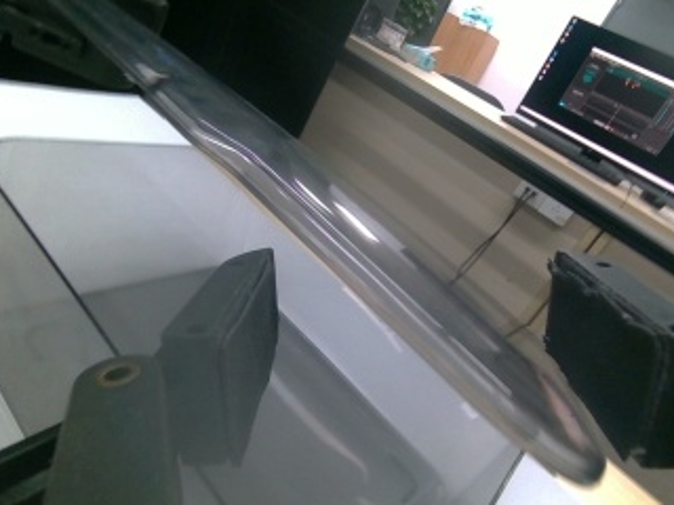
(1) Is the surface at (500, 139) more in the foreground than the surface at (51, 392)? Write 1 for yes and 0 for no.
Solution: 0
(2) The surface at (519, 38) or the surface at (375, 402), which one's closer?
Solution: The surface at (375, 402).
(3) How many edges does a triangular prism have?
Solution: Nine edges
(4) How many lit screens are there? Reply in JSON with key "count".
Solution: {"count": 1}
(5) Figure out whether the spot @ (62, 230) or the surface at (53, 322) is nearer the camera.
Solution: The surface at (53, 322).
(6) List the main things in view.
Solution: Black gripper fingers, clear plastic object, monitor, desk, cables, plant
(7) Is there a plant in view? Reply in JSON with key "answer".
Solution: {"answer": "yes"}
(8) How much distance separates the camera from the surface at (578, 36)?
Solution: 57.2 inches.
